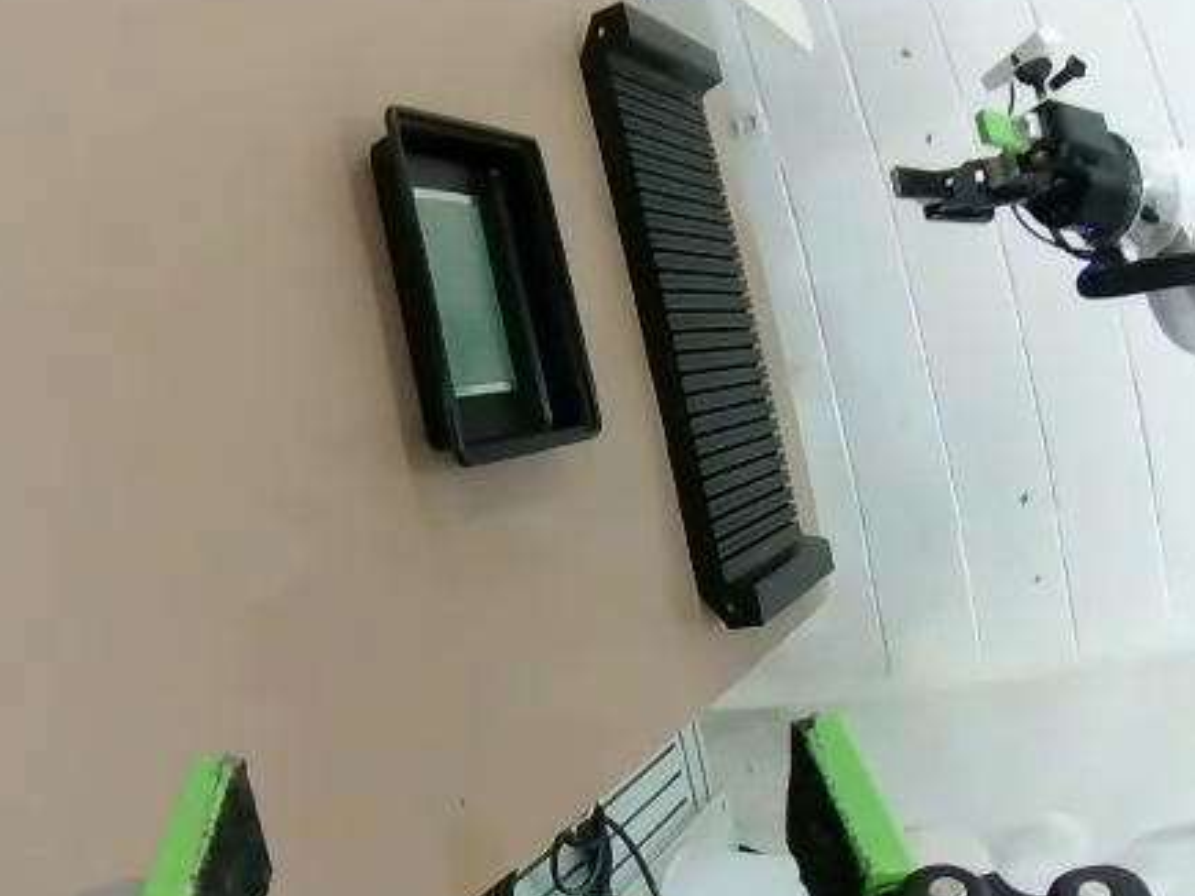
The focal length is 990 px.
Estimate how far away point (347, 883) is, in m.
0.41
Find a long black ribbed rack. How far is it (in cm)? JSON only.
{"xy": [646, 72], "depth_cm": 76.4}
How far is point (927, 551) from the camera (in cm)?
180.2
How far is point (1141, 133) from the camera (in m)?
1.48
